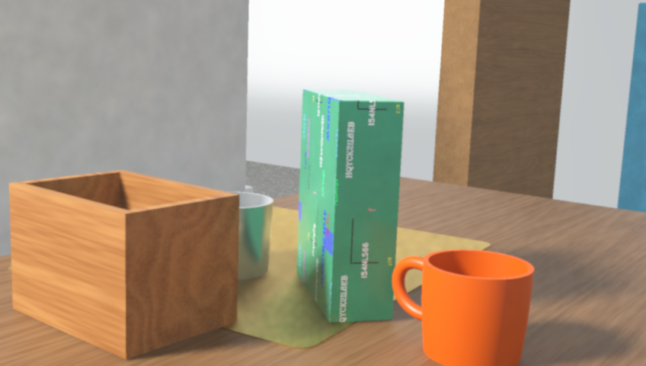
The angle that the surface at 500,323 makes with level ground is 87°.
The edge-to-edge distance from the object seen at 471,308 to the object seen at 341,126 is 0.2 inches.
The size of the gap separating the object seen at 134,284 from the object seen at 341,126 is 2.8 inches.
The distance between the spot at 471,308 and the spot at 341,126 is 6.6 inches.
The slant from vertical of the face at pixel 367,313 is 0°.
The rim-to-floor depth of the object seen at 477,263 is 2.5 inches.
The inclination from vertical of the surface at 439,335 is 5°.
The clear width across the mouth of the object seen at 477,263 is 2.8 inches.
